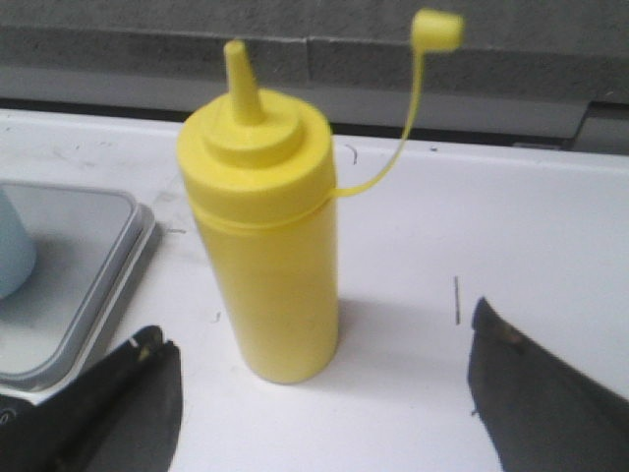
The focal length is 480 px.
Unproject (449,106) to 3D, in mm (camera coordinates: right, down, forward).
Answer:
(115, -99, 407)

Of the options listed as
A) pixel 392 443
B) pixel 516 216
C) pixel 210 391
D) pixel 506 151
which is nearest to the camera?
pixel 392 443

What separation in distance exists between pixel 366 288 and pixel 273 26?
220mm

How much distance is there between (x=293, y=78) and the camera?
0.40 m

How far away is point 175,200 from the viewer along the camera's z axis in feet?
1.29

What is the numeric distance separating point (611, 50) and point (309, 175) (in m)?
0.29

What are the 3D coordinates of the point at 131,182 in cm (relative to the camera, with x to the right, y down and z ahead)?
(-15.1, -3.6, 40.8)

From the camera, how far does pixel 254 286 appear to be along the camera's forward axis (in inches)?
8.19

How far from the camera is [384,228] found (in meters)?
0.36

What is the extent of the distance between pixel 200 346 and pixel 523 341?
250 millimetres

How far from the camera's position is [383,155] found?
16.54 inches

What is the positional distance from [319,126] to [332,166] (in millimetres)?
16

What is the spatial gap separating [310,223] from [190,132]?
0.06 meters

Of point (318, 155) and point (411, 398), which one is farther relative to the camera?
point (411, 398)

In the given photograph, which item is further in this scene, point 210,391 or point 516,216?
point 516,216

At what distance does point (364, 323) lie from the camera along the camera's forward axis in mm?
312

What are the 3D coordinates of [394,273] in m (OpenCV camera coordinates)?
(0.058, 0.034, 0.338)

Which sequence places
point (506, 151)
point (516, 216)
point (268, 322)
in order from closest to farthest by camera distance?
point (268, 322)
point (516, 216)
point (506, 151)

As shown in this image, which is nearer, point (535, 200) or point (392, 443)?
point (392, 443)

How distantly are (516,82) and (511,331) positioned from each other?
1.065 ft

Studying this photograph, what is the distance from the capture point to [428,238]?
357 millimetres

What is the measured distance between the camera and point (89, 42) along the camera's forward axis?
15.90 inches

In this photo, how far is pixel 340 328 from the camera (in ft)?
1.02
